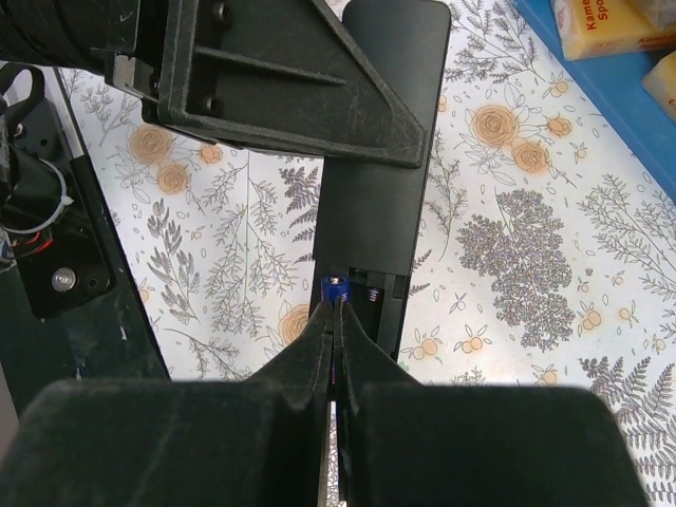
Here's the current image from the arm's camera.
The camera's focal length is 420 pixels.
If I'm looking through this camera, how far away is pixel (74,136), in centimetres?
Roughly 38 centimetres

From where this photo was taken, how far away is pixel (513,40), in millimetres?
Roughly 373 millimetres

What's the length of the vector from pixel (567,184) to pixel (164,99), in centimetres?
Roughly 33 centimetres

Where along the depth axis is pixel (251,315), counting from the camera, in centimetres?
Roughly 33 centimetres

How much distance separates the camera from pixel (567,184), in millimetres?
Roughly 345 millimetres

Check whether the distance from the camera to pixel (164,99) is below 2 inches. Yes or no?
No

